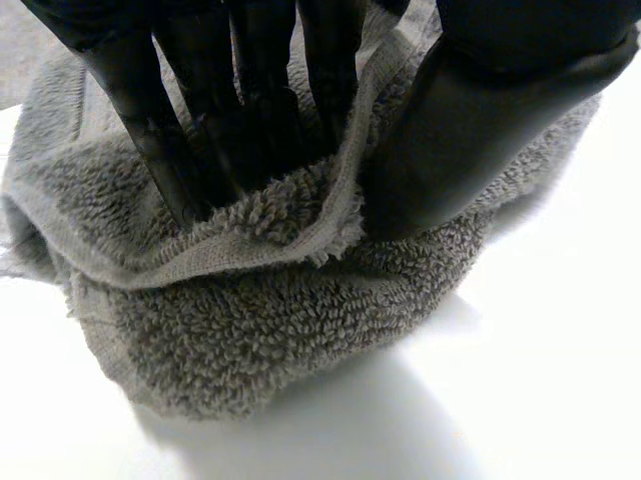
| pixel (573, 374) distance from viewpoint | 20 cm |
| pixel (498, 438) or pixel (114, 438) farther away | Pixel (114, 438) |
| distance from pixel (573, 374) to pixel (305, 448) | 14 cm |
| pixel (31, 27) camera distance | 57 cm |
